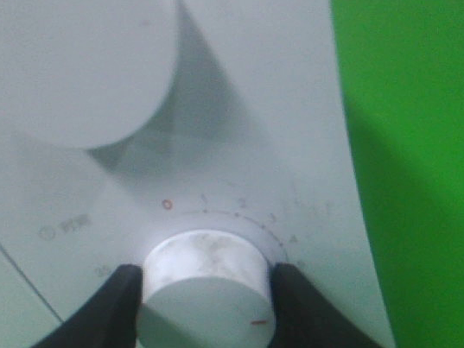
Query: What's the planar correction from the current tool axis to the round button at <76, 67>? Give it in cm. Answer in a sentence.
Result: The horizontal and vertical correction to target the round button at <76, 67> is 2.4 cm left and 6.4 cm up.
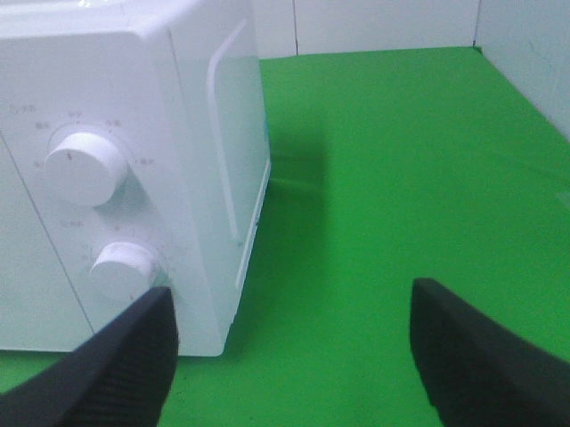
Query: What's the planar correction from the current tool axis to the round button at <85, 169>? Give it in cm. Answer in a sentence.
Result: The horizontal and vertical correction to target the round button at <85, 169> is 10.0 cm left and 0.3 cm up.
